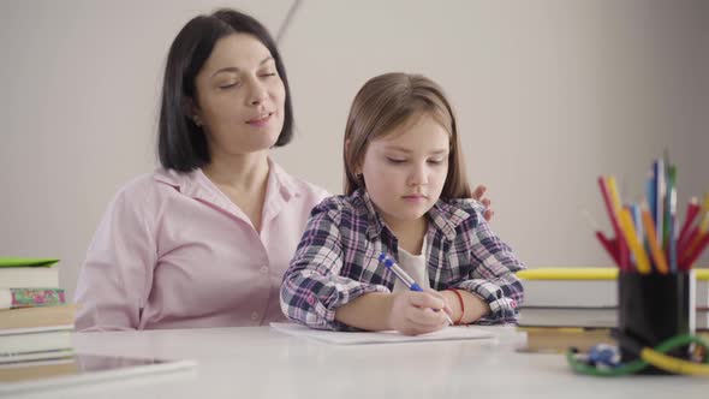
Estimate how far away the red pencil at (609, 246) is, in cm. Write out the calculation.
Edges: (596, 231), (620, 264)
True size across the view ≈ 4.3 cm
Size in the image = √((620 - 596)² + (264 - 231)²) = 41 px
Focal length ≈ 1450 px
Depth = focal length · true size / size in the image = 1450 · 4.3 / 41 = 152.1 cm
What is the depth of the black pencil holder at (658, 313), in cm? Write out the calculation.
Edges: (653, 272), (653, 346)
True size across the view ≈ 7.6 cm
Size in the image = 346 - 272 = 74 px
Depth = focal length · true size / size in the image = 1450 · 7.6 / 74 = 148.9 cm
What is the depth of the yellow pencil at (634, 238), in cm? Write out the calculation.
Edges: (621, 207), (646, 273)
True size across the view ≈ 7.2 cm
Size in the image = √((646 - 621)² + (273 - 207)²) = 71 px
Depth = focal length · true size / size in the image = 1450 · 7.2 / 71 = 147.0 cm
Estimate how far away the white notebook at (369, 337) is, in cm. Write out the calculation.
Edges: (275, 330), (494, 334)
True size across the view ≈ 27.8 cm
Size in the image = √((494 - 275)² + (334 - 330)²) = 219 px
Depth = focal length · true size / size in the image = 1450 · 27.8 / 219 = 184.1 cm
